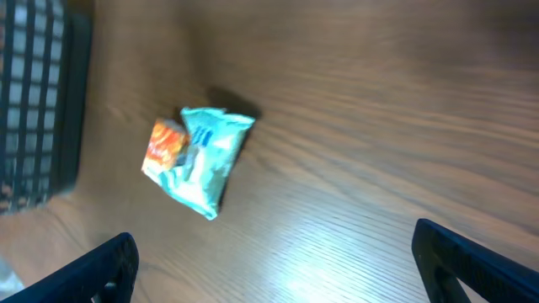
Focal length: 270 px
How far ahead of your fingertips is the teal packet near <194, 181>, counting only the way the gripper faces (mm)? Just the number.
175
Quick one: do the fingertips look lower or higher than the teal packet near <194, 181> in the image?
lower
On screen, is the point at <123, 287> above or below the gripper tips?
below
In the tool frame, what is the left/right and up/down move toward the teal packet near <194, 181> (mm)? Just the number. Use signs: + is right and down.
(-78, 78)
